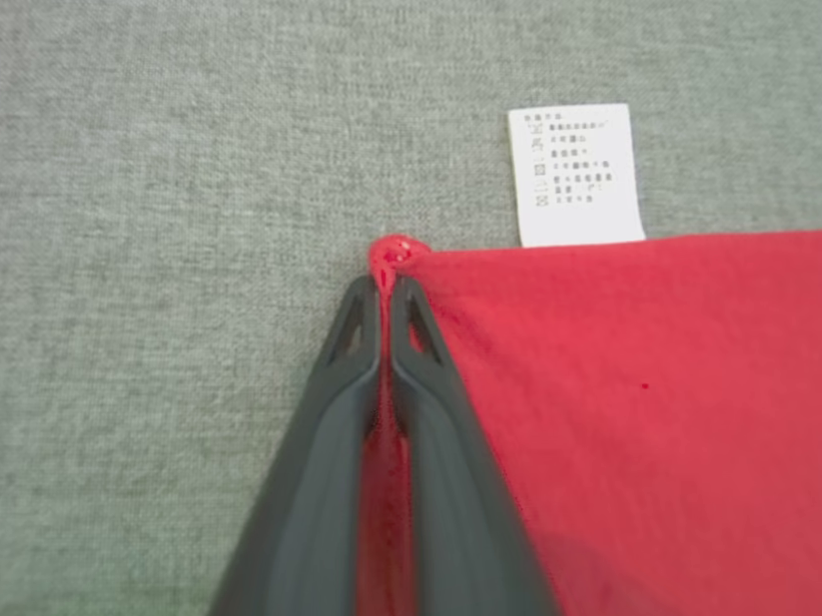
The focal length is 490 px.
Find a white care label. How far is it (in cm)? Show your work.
Location: (576, 177)
Edge pixels: (514, 180), (636, 169)
Size in the image = √((636 - 514)² + (180 - 169)²) = 122 px
True size ≈ 2.6 cm
Depth = focal length · true size / size in the image = 490 · 2.6 / 122 = 10.4 cm
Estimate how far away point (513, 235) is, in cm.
9.6
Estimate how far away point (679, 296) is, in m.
0.10
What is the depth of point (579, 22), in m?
0.11
